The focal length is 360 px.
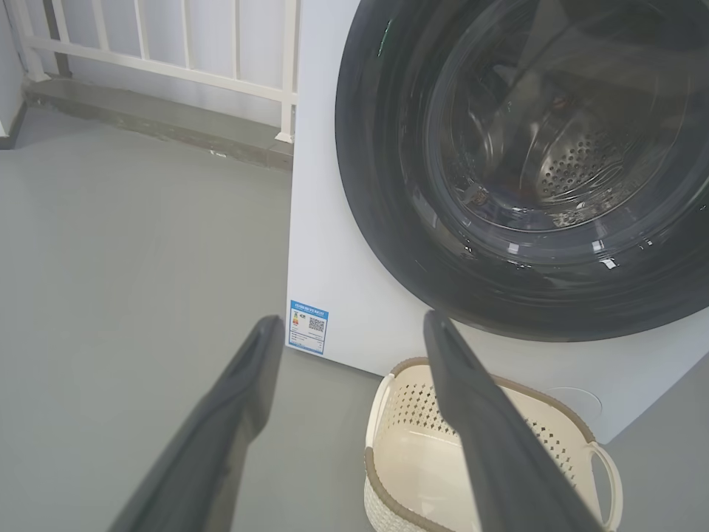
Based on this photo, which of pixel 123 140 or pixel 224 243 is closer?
pixel 224 243

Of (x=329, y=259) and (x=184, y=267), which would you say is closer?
(x=329, y=259)

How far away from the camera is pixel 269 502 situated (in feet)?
1.499

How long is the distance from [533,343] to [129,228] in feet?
2.996

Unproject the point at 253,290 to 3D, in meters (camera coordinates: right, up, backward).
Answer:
(-0.211, -0.053, -0.761)

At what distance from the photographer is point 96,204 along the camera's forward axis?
0.949m

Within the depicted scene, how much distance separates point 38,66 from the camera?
146.1 centimetres

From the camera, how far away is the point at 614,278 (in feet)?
1.256

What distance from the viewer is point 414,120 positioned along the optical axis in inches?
15.07

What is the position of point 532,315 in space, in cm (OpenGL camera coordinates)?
(20.8, -5.8, -41.3)

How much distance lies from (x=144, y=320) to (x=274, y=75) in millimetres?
894

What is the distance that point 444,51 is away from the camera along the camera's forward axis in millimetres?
338

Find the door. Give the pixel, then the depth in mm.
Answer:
[394,221], 419 mm

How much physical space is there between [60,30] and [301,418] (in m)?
1.742

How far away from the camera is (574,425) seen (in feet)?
1.523

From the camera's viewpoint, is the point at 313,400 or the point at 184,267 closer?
the point at 313,400

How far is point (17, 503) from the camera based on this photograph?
0.416 meters

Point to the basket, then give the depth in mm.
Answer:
(409, 420), 561 mm

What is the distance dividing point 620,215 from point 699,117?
118 millimetres

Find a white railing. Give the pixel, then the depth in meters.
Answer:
(187, 44), 1.106 meters
